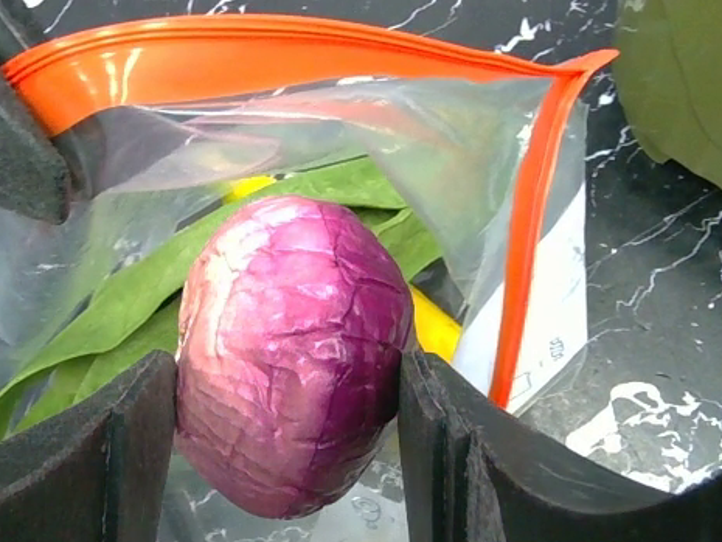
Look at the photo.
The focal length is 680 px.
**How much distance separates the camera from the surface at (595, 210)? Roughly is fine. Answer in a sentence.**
The camera is 331 mm from the surface at (595, 210).

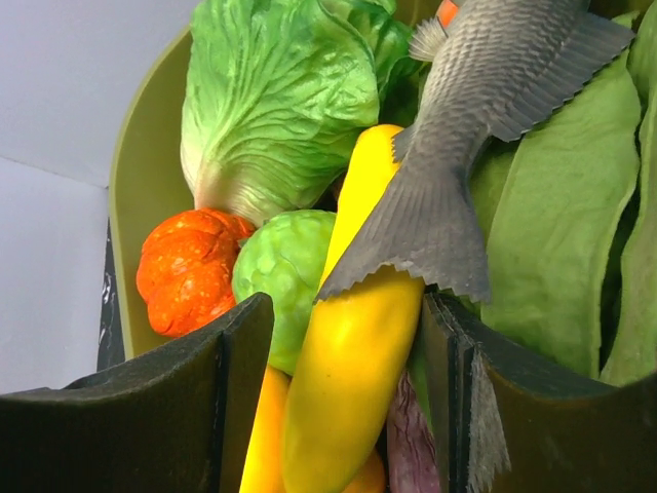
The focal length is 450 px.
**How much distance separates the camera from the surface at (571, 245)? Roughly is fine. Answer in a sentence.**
The camera is 106 mm from the surface at (571, 245).

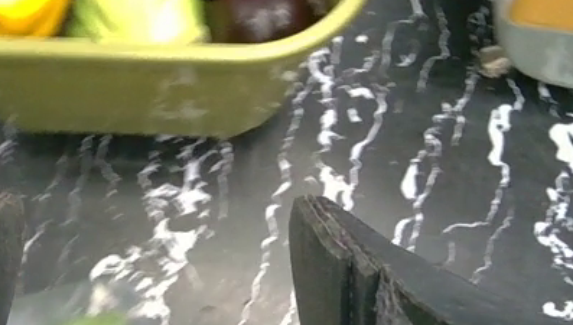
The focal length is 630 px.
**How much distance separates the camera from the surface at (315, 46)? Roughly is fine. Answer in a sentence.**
The camera is 313 mm from the surface at (315, 46).

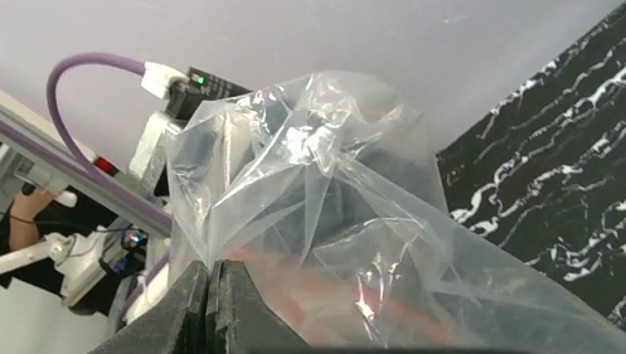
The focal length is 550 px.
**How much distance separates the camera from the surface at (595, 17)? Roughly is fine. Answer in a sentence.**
The camera is 729 mm from the surface at (595, 17).

